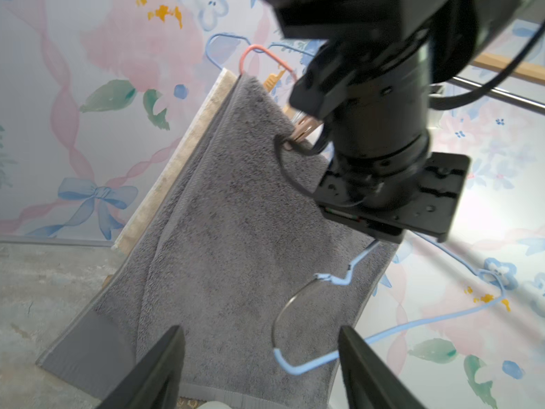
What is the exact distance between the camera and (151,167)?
0.515 meters

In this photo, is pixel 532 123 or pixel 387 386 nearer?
pixel 387 386

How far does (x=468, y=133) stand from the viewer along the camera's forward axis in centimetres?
57.4

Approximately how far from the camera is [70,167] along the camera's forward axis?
1.332 ft

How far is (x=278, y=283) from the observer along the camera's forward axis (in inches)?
13.86

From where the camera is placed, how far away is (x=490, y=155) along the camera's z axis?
1.804 ft

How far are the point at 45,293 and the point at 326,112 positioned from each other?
437mm

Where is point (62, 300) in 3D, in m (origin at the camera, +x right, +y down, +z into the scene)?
(-0.307, 0.131, 0.329)

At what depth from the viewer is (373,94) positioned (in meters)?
0.108

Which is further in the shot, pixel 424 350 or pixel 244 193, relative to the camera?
pixel 424 350

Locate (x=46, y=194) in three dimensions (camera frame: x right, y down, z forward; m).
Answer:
(-0.406, -0.017, 0.402)

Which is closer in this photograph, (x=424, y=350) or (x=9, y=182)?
(x=9, y=182)

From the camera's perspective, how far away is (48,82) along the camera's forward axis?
0.322 m

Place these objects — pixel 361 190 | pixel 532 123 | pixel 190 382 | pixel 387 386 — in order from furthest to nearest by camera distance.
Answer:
1. pixel 532 123
2. pixel 190 382
3. pixel 361 190
4. pixel 387 386

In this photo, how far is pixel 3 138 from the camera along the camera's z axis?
326mm

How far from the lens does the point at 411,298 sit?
560 mm

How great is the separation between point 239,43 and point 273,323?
0.505 metres

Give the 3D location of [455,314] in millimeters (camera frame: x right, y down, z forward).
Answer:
(399, 224, 523)

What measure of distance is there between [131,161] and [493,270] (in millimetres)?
795

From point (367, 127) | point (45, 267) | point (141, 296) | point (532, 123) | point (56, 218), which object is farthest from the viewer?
point (532, 123)

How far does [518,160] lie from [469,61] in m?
0.597

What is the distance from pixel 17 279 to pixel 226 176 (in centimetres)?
32.9

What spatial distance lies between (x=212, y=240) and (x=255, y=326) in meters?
0.165
